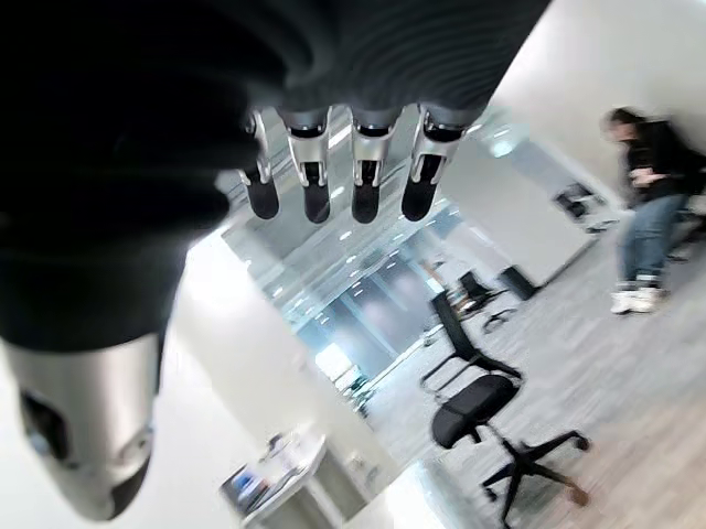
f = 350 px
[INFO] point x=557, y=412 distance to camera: 72 in.
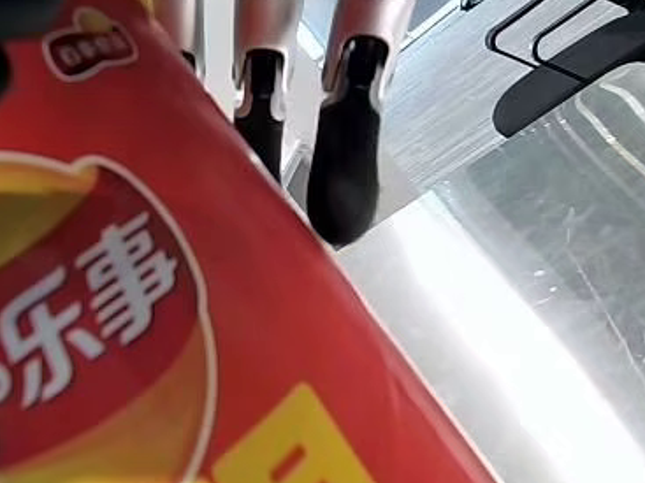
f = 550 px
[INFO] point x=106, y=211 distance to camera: 3 in.
